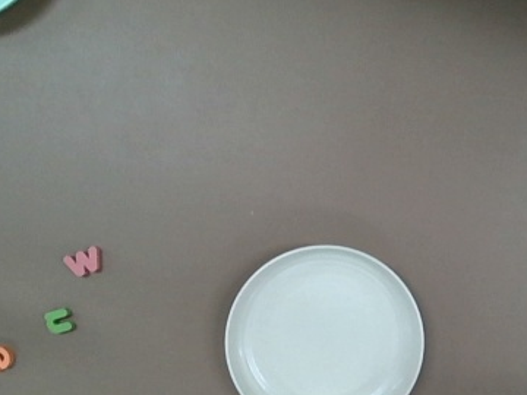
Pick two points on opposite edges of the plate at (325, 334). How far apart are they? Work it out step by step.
Real size ~ 19.9 cm
Edges: (226, 343), (423, 343)
Size in the image = 423 - 226 = 197 px
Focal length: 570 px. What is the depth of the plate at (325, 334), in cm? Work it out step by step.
Distance = focal length * real size / size in the image = 570 * 19.9 / 197 = 57.6 cm
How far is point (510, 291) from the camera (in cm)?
58.9
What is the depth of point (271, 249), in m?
0.581
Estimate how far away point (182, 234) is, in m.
0.578
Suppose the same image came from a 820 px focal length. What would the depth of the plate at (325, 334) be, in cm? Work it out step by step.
Distance = focal length * real size / size in the image = 820 * 19.9 / 197 = 82.8 cm
